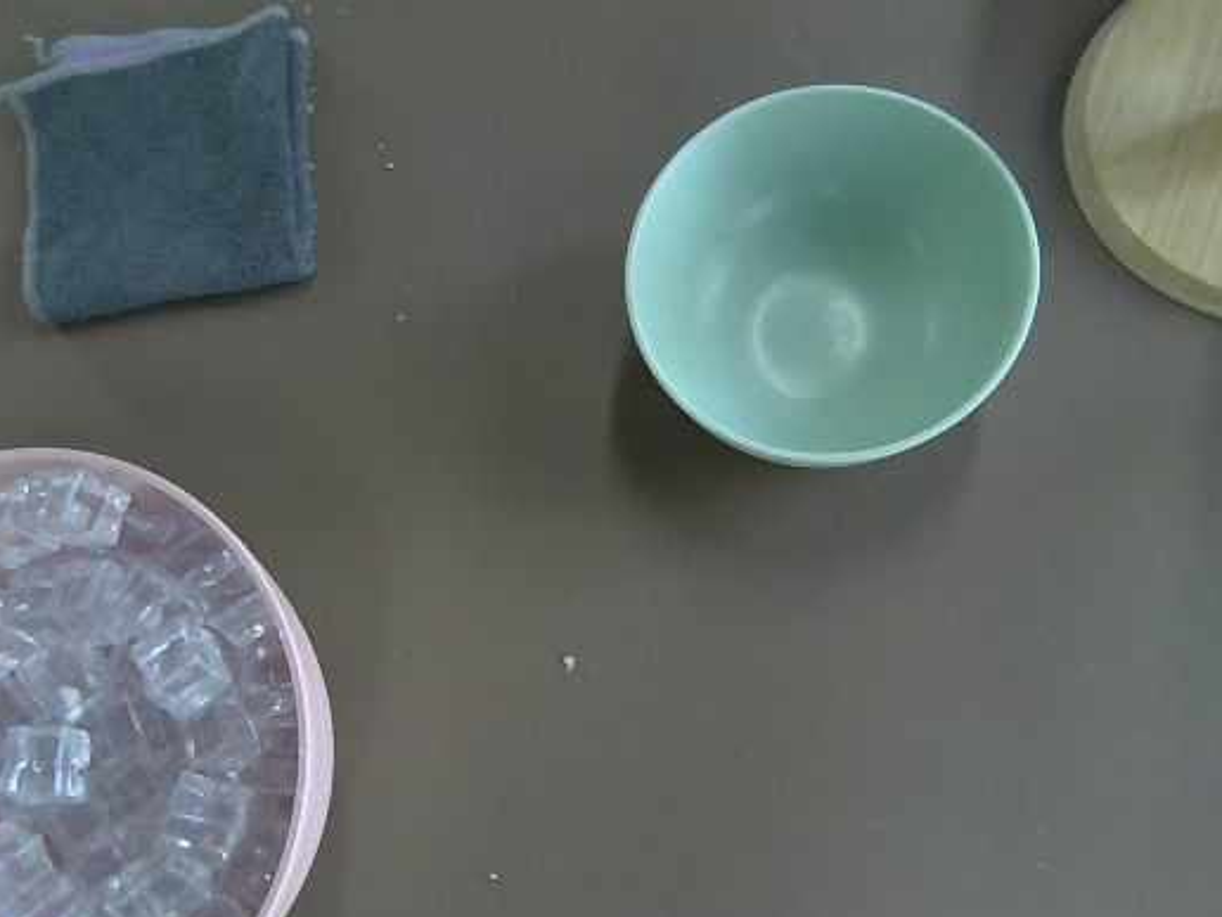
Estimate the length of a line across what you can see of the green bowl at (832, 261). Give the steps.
True span ≈ 13.4 cm
Opposite edges: (626, 276), (1038, 276)
Span in the image = 1038 − 626 = 412 px
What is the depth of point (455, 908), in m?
0.398
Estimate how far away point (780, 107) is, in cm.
37.6
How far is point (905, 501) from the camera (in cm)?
40.2
